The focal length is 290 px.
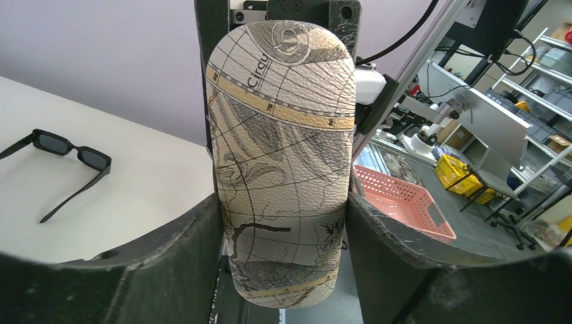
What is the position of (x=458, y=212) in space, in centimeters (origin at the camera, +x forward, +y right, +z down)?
(346.8, 203.9, 57.3)

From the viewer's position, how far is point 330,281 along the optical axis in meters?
0.151

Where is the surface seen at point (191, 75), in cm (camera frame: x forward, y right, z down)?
(73.1, -24.4, -22.3)

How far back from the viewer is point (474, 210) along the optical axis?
12.153ft

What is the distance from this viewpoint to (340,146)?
11.8 centimetres

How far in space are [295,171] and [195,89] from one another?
0.707 meters

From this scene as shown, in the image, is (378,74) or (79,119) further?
(79,119)

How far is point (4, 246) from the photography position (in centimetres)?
40.9

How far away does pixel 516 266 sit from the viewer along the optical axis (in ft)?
0.127

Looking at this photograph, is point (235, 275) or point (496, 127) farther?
point (496, 127)

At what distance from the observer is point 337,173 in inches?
4.80

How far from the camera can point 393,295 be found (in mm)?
73

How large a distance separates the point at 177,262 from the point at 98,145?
671mm

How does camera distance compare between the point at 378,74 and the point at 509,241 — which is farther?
the point at 509,241

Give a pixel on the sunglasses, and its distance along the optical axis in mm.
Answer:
(91, 158), 557 mm

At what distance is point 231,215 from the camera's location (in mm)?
130

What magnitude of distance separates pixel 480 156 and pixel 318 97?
4.942m

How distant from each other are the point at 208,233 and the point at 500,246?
4060mm
